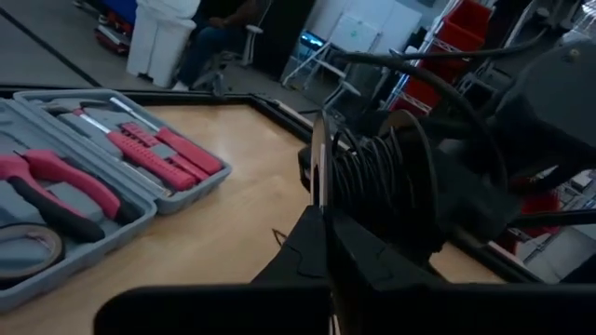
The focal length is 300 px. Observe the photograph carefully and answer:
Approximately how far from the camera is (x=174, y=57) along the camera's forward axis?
2454 millimetres

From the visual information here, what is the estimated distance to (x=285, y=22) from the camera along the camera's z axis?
3782mm

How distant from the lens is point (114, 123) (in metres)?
0.344

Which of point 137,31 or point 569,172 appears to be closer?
point 569,172

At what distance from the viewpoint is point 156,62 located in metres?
2.501

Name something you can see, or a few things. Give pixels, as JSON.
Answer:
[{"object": "thin black cord", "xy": [372, 178]}]

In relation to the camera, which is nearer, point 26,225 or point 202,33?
point 26,225

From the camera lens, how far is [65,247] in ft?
0.664

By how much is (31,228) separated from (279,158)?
370mm

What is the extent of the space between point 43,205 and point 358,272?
9.52 inches

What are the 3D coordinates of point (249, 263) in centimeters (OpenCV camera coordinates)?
(-4.9, 9.0, 29.0)

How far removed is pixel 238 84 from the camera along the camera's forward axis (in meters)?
3.427

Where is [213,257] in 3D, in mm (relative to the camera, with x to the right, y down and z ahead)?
(-79, 80, 276)

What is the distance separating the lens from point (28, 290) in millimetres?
168

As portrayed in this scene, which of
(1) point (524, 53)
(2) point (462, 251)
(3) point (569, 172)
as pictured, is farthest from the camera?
(2) point (462, 251)

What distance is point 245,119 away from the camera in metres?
0.612

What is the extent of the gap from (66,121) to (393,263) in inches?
14.32

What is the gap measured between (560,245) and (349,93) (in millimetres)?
2189
